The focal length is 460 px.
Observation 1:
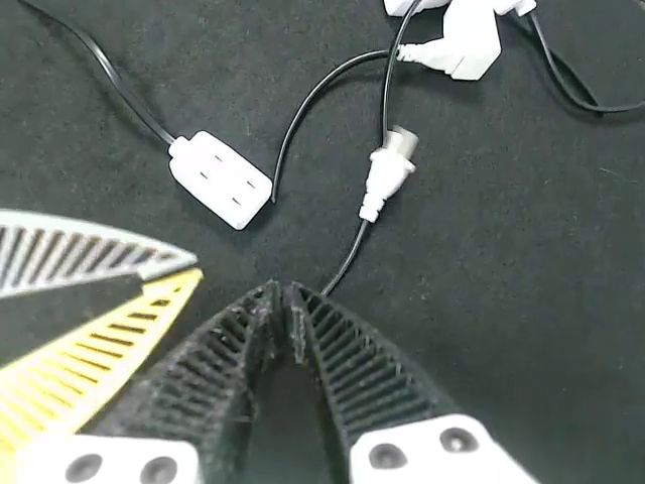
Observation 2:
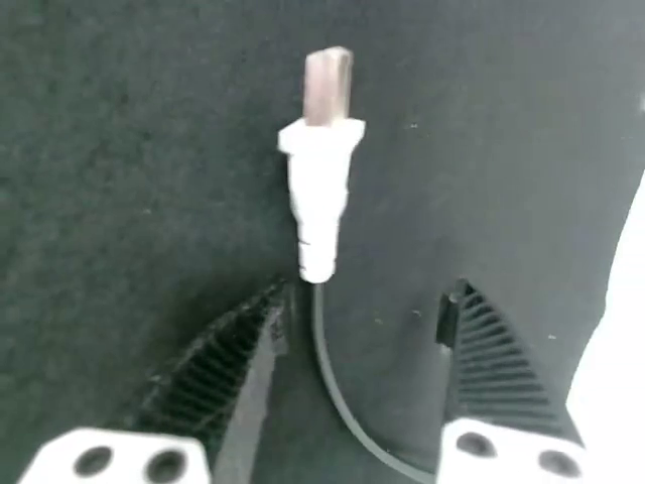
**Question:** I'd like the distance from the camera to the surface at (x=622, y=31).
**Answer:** Approximately 20.0 cm

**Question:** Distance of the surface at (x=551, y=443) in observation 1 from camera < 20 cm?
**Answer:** No

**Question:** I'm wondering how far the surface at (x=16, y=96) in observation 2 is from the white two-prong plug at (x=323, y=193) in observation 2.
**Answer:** Approximately 6.3 cm

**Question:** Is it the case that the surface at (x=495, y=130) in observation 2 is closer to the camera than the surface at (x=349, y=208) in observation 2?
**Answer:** No

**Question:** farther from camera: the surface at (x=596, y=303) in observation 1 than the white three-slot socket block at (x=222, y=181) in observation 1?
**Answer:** Yes

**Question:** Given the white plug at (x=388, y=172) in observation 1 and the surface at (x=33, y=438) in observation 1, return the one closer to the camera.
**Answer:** The surface at (x=33, y=438) in observation 1

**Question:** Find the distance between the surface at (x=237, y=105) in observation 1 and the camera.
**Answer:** Approximately 27.0 cm

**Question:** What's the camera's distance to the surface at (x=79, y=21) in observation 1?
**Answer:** Approximately 26.4 cm

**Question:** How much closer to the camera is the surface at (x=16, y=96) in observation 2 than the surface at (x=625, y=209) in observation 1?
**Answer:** 22.8 cm

